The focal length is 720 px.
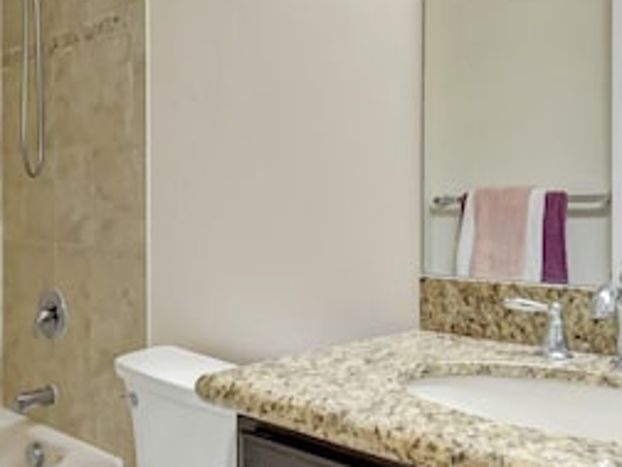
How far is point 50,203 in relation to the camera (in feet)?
6.87

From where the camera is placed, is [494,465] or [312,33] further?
[312,33]

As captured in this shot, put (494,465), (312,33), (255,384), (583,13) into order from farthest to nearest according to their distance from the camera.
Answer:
1. (312,33)
2. (583,13)
3. (255,384)
4. (494,465)

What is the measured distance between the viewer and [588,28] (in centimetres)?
115

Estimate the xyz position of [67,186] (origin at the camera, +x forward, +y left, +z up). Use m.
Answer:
(2.03, 0.72, 0.14)

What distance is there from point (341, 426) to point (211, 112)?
1.03m

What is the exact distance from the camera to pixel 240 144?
1.58 meters

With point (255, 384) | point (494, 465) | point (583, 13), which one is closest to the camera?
point (494, 465)

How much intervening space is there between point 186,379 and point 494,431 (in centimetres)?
84

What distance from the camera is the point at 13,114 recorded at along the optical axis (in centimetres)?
224

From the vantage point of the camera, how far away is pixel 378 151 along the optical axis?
1.35m

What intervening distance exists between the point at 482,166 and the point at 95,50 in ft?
3.85

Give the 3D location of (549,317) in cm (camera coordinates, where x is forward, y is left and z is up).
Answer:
(113, -33, -12)

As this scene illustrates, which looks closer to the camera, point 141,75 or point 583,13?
point 583,13

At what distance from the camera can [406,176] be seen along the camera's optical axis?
1.32 meters

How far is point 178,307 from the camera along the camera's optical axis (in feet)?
5.69

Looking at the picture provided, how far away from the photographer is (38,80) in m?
2.11

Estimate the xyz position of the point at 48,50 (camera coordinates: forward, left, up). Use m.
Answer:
(2.07, 0.81, 0.56)

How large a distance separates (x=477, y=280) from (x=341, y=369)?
357mm

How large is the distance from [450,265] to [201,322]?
2.19 feet

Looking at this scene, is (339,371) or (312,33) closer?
(339,371)

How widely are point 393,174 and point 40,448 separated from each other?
1.34 m
